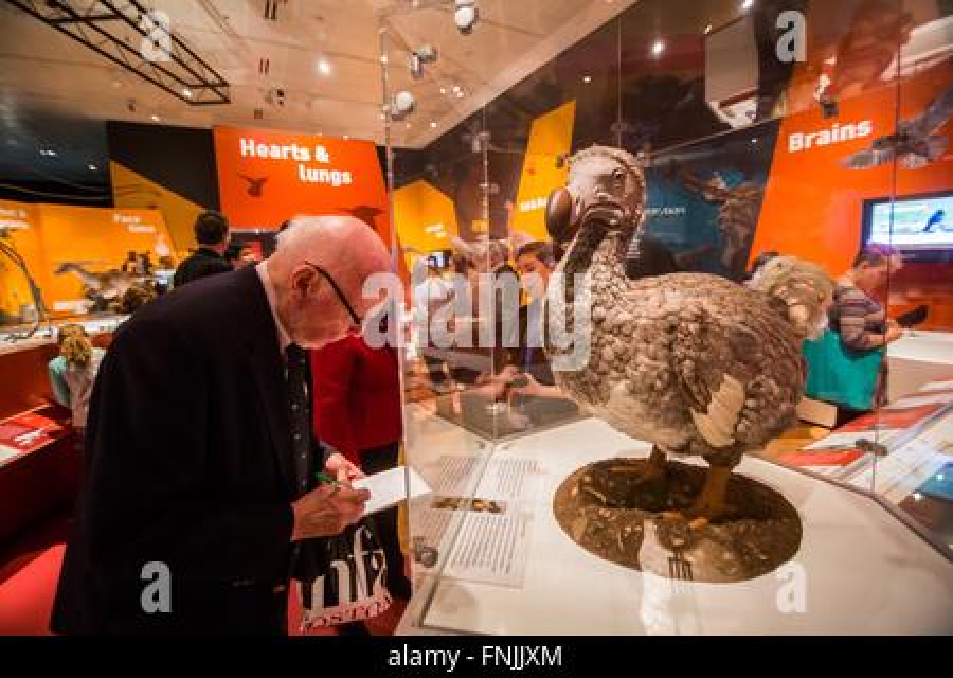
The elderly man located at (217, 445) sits 35 inches from the camera.
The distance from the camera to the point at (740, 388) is 40 inches.
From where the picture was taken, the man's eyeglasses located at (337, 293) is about 37 inches away.
